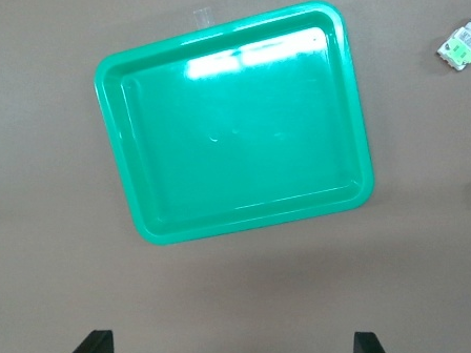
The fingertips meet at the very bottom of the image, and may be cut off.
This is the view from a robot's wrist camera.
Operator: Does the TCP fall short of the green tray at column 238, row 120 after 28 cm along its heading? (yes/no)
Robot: yes
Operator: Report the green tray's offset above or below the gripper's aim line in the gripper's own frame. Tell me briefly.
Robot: Just 11.9 cm up.
